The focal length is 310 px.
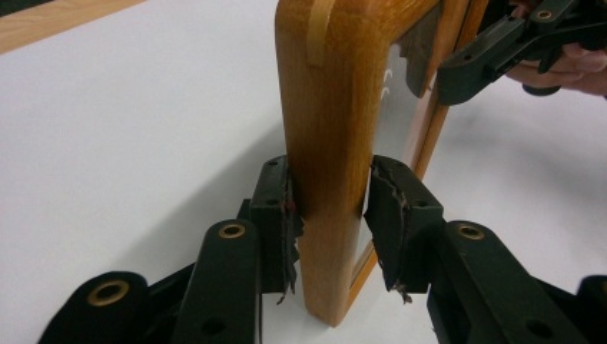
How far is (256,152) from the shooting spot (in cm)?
24.5

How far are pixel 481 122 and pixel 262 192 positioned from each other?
299 mm

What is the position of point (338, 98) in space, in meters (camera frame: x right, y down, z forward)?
(0.008, -0.016, 0.069)

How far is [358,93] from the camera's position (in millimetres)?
66

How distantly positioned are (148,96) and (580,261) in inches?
14.35

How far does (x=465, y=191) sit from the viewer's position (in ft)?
0.835

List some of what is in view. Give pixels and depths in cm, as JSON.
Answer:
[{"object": "thick wooden rail", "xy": [325, 165], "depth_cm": 8.3}]

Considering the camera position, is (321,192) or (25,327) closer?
(321,192)

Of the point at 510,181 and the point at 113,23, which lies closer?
the point at 510,181

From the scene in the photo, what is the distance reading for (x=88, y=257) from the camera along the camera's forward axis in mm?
183

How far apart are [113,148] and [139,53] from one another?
11.5 centimetres

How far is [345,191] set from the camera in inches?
3.35

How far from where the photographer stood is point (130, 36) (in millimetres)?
306

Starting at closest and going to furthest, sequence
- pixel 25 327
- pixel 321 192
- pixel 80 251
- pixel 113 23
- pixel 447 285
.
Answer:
pixel 447 285, pixel 321 192, pixel 25 327, pixel 80 251, pixel 113 23

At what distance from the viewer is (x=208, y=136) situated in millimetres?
247

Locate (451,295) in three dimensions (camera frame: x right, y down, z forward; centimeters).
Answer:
(3.1, 2.6, 6.4)

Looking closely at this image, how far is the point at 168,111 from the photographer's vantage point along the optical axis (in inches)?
10.11

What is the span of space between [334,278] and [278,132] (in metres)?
0.160
